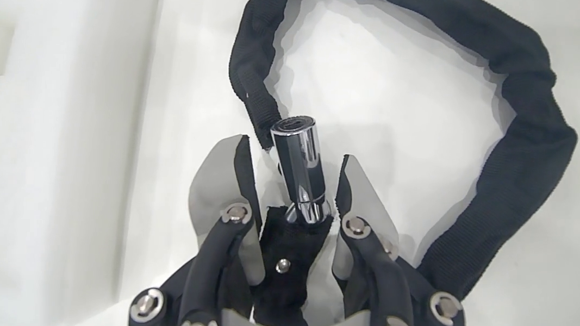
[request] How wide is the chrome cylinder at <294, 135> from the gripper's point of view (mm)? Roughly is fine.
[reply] 17
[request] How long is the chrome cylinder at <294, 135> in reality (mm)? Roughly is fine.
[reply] 48
